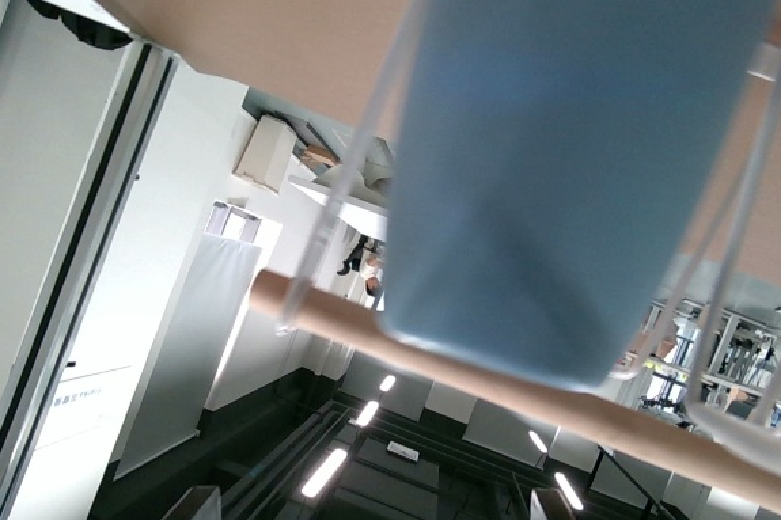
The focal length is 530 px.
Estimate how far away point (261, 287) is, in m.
0.156
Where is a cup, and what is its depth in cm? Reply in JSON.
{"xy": [572, 158], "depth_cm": 10.7}
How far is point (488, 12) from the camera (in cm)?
10.6
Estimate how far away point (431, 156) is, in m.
0.114
